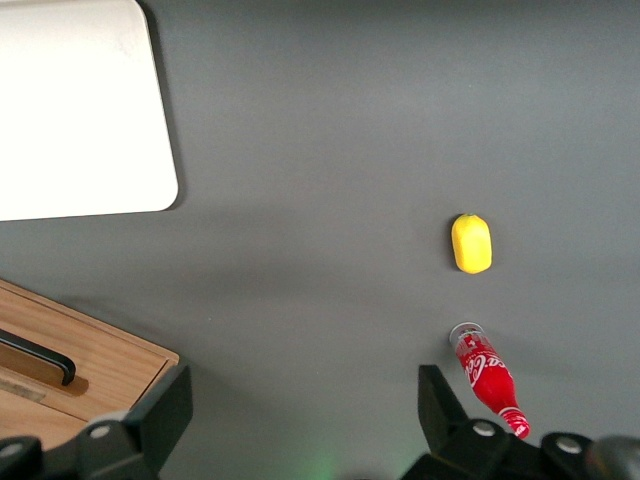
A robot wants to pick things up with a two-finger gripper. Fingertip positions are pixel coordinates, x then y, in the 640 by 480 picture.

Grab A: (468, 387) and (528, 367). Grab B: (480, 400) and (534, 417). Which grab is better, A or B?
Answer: B

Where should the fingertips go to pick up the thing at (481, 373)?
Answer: [[479, 409], [531, 395]]

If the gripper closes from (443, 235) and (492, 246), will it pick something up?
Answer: Yes

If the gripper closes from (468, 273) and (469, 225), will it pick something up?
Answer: No

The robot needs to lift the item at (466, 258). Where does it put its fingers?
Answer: [[444, 244], [491, 237]]

